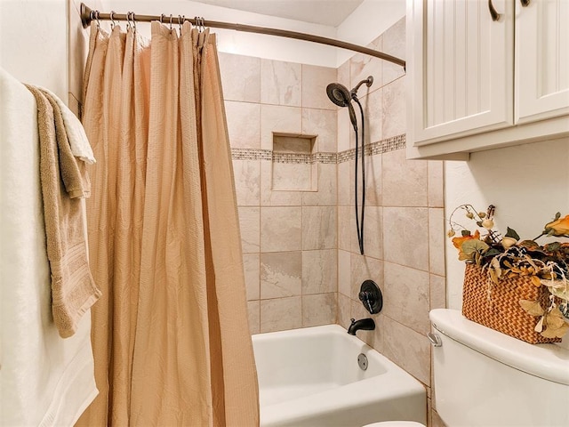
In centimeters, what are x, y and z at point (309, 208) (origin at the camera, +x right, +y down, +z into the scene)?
(17, -3, 216)

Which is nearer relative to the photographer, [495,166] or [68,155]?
[68,155]

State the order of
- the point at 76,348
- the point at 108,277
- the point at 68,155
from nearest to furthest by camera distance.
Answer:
the point at 68,155, the point at 76,348, the point at 108,277

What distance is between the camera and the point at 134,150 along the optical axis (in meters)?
1.10

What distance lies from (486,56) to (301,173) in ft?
4.77

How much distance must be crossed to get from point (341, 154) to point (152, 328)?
5.21ft

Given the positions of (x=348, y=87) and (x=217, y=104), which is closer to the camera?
(x=217, y=104)

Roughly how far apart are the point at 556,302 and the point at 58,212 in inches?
43.2

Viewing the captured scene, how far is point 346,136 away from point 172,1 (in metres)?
1.33

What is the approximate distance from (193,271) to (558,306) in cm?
102

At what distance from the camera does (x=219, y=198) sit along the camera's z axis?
1126 millimetres

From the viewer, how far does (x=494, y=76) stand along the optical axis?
0.79m

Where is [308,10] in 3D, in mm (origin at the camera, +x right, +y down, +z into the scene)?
(150, -1293, 2043)

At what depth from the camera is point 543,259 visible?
832mm

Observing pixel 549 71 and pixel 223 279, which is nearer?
pixel 549 71

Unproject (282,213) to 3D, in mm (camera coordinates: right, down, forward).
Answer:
(-14, 3, 2090)

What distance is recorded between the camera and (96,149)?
1064mm

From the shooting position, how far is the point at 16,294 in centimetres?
41

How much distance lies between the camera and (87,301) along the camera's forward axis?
0.63m

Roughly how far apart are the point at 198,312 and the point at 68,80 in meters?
0.84

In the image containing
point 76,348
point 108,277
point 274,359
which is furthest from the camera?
point 274,359

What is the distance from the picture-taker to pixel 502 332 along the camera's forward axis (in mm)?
886

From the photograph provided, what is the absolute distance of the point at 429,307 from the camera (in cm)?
143
